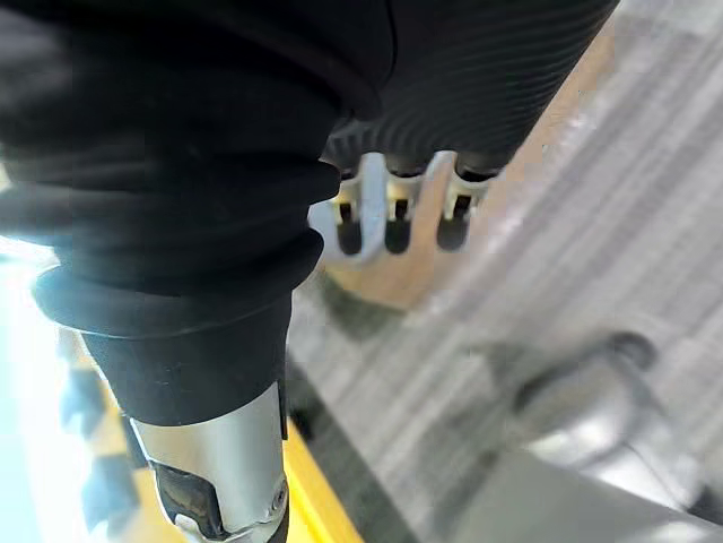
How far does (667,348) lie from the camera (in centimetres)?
43.5

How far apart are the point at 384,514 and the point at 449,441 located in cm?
17.6

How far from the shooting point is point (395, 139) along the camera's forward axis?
84mm

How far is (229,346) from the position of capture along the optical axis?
6.2 centimetres

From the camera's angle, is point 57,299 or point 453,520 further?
point 453,520

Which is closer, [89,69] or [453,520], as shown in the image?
[89,69]

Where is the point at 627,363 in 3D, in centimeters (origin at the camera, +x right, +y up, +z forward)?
(36.1, -10.5, 45.2)

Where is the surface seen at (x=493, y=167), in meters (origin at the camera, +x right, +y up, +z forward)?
(0.044, 0.037, 0.109)

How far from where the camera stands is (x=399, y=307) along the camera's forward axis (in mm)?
622

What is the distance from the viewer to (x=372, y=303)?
64.8cm

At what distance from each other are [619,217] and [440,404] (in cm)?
37.9

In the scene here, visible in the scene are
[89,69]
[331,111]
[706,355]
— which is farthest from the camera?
[706,355]

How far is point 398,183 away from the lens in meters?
0.132

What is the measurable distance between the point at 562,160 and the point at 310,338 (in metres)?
0.541

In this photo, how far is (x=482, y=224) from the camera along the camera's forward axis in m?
0.567

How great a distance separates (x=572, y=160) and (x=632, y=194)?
0.094m

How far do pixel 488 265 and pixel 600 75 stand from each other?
0.321 m

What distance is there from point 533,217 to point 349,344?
384 millimetres

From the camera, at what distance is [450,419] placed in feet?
1.810

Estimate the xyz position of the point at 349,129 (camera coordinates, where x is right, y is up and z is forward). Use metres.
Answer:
(-0.001, 0.033, 0.074)

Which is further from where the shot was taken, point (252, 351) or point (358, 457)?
point (358, 457)

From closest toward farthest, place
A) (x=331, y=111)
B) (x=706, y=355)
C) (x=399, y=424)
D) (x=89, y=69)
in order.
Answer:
(x=89, y=69), (x=331, y=111), (x=706, y=355), (x=399, y=424)

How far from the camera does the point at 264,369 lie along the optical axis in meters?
0.069
